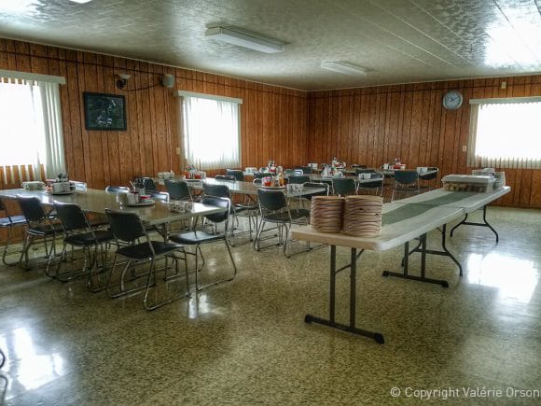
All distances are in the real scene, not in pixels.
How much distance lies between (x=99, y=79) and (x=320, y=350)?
18.2 ft

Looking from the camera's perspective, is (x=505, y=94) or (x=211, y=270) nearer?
(x=211, y=270)

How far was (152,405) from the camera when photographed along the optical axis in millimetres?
2147

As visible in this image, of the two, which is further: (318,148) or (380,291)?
(318,148)

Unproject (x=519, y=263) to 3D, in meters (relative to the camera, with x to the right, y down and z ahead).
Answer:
(2.76, 0.67, 4.57)

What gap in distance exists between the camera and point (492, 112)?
8729 millimetres

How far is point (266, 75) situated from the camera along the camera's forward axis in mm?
8438

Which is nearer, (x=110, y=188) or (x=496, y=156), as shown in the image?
(x=110, y=188)

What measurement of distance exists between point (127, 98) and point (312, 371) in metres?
5.73

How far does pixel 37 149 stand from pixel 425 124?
7897 mm

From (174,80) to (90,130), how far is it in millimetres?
1897

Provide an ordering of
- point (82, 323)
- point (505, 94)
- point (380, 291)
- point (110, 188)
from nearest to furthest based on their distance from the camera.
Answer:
point (82, 323) → point (380, 291) → point (110, 188) → point (505, 94)

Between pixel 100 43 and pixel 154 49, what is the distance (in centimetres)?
75

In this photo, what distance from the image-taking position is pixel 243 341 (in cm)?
283

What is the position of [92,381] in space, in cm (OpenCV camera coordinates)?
(-102, 102, 238)

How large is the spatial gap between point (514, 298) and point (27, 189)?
5.48 meters

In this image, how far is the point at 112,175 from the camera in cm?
670

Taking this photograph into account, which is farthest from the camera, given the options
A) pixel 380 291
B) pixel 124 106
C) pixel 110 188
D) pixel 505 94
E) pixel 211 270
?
pixel 505 94

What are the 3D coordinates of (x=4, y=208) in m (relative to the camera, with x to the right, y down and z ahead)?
(-3.07, 0.06, 4.77)

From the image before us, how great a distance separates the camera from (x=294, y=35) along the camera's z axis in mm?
5335

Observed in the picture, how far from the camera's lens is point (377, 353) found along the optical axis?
8.74 ft

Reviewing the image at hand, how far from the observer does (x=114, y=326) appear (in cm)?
310

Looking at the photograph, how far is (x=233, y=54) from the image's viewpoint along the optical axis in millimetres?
6491
